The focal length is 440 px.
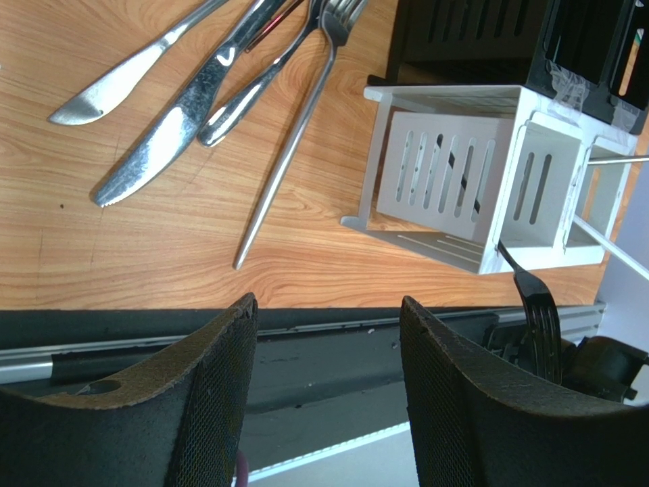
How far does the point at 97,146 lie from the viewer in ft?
0.776

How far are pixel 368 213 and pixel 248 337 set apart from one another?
23.0cm

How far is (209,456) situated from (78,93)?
207 millimetres

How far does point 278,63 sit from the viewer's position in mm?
280

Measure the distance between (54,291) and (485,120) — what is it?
268mm

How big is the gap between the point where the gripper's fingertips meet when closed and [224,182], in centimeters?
16.4

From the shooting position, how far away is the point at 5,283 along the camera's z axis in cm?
22.8

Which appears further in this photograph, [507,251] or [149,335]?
[149,335]

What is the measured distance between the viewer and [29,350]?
24.8cm

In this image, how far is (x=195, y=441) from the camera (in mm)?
81

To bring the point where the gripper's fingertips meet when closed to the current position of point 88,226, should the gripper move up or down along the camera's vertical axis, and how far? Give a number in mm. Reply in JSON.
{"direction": "up", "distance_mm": 30}

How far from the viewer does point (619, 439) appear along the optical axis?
0.041 metres

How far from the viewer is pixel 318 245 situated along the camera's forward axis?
1.143ft

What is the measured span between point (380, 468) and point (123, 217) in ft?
1.312

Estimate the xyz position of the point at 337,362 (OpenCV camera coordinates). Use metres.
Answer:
(0.011, 0.108, 0.397)

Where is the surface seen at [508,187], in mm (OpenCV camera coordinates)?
(105, -32, 249)

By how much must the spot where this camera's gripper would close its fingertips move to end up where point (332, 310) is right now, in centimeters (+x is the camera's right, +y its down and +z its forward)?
(0.6, 3.7, 23.1)

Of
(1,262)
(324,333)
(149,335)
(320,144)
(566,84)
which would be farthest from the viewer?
(324,333)

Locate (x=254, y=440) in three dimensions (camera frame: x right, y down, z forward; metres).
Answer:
(-0.057, 0.162, 0.358)

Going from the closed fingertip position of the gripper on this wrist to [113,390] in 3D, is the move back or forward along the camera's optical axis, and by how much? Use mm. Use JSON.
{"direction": "back", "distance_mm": 81}

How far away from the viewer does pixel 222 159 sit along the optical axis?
0.282 meters

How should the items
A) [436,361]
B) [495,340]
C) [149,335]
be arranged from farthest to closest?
[495,340] → [149,335] → [436,361]

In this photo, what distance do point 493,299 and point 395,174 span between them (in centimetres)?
30.3

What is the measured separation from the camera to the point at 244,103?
0.894 ft

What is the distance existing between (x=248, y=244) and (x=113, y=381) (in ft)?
0.760

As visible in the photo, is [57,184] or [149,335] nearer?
[57,184]

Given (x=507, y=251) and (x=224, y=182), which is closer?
(x=507, y=251)
